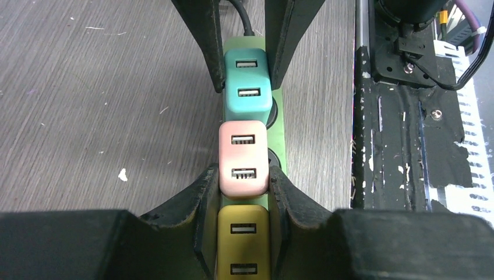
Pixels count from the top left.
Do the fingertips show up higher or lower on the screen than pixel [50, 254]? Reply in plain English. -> The fingertips are higher in the picture.
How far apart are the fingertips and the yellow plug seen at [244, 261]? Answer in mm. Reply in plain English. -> Distance from the claw tips to the yellow plug seen at [244, 261] is estimated at 51 millimeters.
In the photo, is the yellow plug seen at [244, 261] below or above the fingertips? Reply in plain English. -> In the photo, the yellow plug seen at [244, 261] is below the fingertips.
